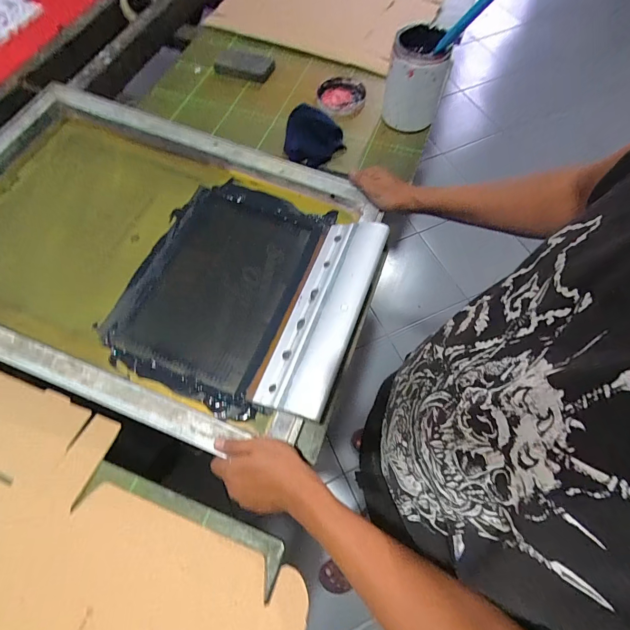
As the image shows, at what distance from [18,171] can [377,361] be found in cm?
119.5

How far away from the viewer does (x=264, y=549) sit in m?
0.417

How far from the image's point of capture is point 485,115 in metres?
2.147

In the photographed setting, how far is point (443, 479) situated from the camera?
289 millimetres

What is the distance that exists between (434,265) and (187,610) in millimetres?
1692

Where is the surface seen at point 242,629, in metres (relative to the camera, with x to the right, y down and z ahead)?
(-0.077, 0.334, 0.385)

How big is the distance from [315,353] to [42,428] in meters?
0.374

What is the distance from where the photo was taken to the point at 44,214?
0.593 meters

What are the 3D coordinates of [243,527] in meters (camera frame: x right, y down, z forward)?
(-0.085, 0.253, 0.431)

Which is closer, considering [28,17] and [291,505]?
[291,505]

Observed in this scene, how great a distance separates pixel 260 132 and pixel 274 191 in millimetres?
308

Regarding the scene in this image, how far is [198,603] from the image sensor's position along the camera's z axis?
1.291 ft

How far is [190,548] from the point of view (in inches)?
16.38

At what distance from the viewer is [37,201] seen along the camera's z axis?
23.56 inches

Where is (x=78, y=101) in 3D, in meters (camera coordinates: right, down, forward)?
(-0.424, -0.383, 0.651)

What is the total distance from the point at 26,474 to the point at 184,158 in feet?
1.741

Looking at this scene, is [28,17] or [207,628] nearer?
[207,628]

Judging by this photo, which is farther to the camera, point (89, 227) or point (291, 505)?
point (89, 227)

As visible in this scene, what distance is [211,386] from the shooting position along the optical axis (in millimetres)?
493

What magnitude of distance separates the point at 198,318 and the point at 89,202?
29.4 cm

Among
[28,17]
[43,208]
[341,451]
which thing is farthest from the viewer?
[341,451]

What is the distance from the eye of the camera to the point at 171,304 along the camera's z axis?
0.539m

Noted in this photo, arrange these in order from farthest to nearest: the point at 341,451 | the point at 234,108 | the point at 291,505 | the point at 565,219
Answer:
the point at 341,451 > the point at 234,108 > the point at 565,219 > the point at 291,505
